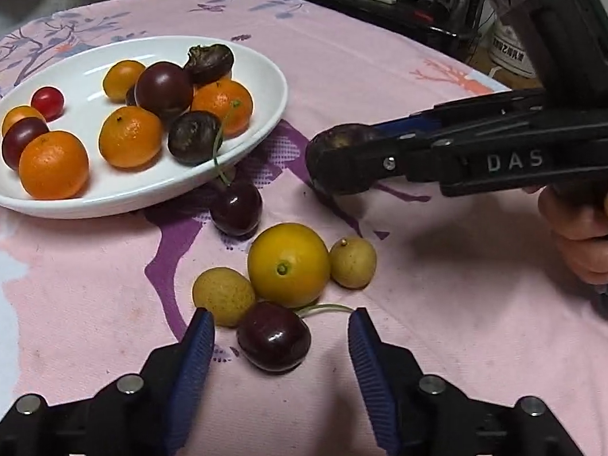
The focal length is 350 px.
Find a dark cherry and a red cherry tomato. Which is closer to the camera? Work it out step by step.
Dark cherry: at (273, 338), depth ≈ 12.7 cm
Red cherry tomato: at (47, 100), depth ≈ 23.8 cm
Compare the depths: 12.7 < 23.8
Closer to the camera: dark cherry
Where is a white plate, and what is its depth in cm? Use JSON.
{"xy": [146, 188], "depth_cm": 16.0}
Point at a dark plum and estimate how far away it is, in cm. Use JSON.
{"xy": [193, 131], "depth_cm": 20.4}
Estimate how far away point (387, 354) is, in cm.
9.0
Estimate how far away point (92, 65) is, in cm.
29.3
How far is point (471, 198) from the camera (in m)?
0.22
